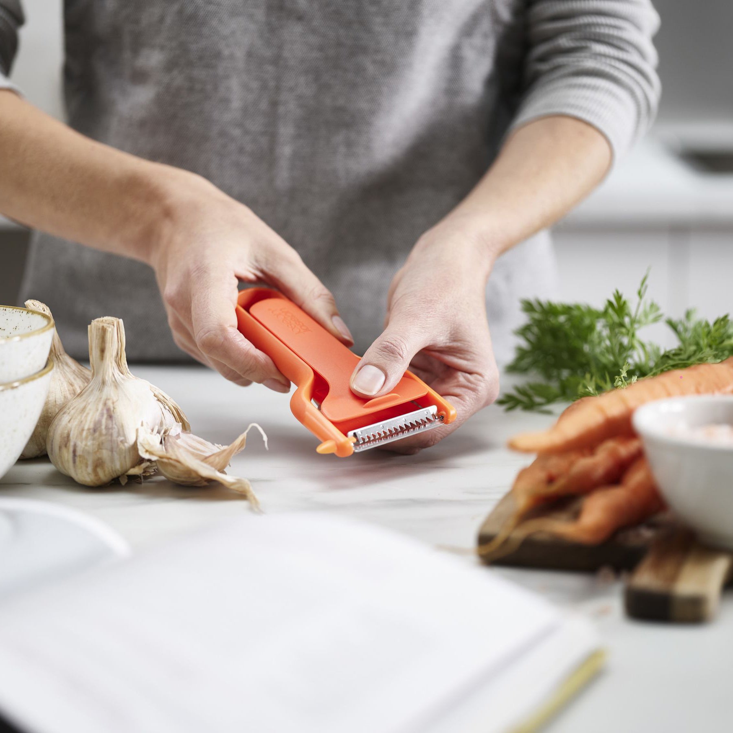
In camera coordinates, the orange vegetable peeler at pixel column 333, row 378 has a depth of 58.8 cm.
